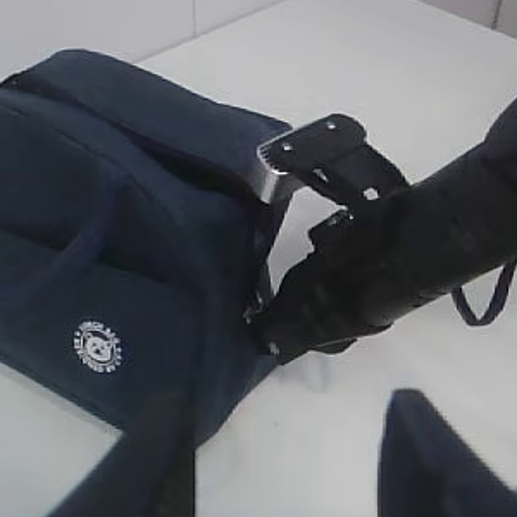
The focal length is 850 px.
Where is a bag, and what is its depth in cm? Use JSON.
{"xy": [100, 233], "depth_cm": 43.7}
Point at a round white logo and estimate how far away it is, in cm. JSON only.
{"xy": [95, 342], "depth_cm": 48.4}
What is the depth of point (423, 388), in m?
0.58
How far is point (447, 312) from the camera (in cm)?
63.7
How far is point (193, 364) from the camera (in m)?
0.47
